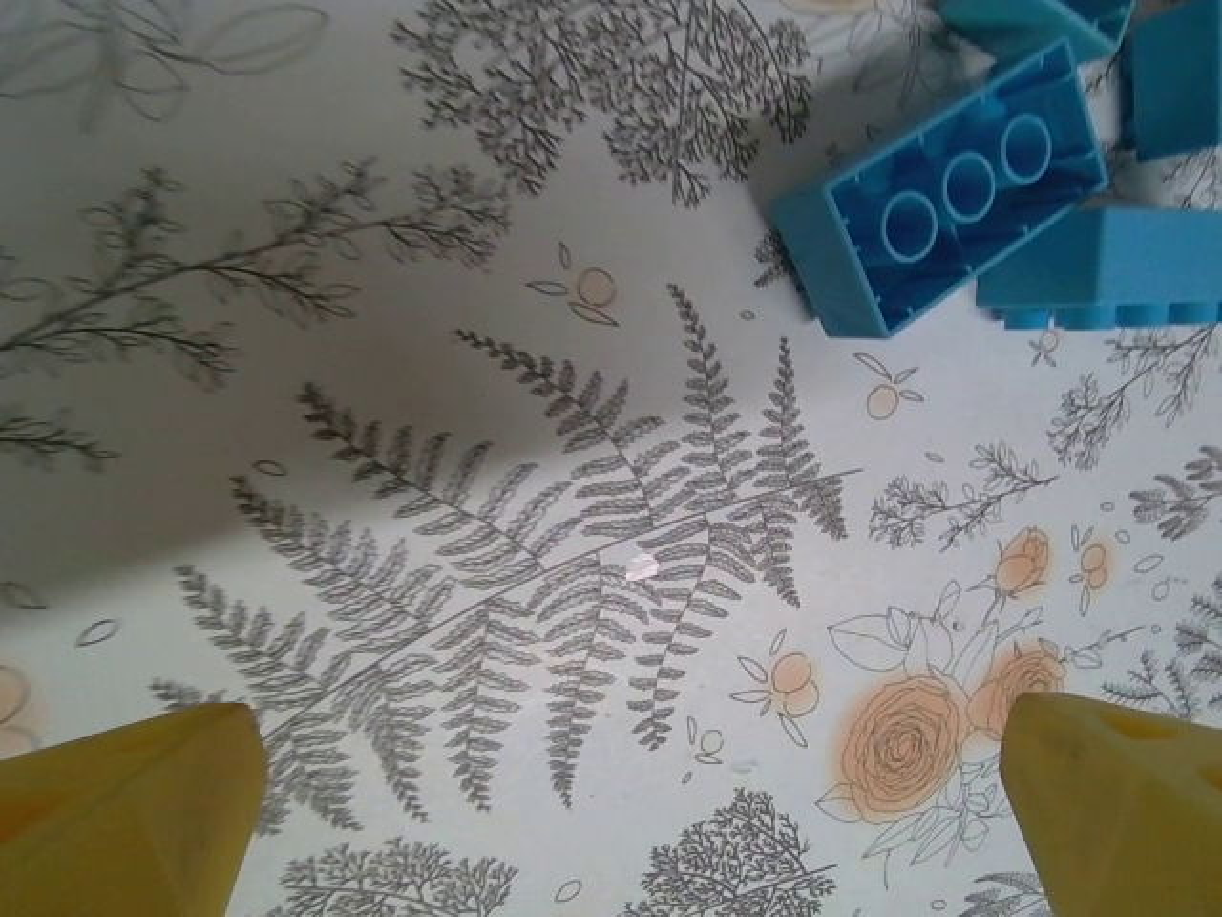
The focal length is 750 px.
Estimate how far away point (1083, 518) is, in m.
0.20
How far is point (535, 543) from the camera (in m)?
0.15
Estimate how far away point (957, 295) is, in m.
0.17
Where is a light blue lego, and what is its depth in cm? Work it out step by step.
Position in the image: (892, 230)
Endpoints: (805, 285), (1087, 117)
Span in pixels = sqrt((1087 - 805)^2 + (285 - 117)^2) = 328 px
Actual span ≈ 6.6 cm
Depth = focal length * actual span / span in pixels = 750 * 6.6 / 328 = 15.1 cm
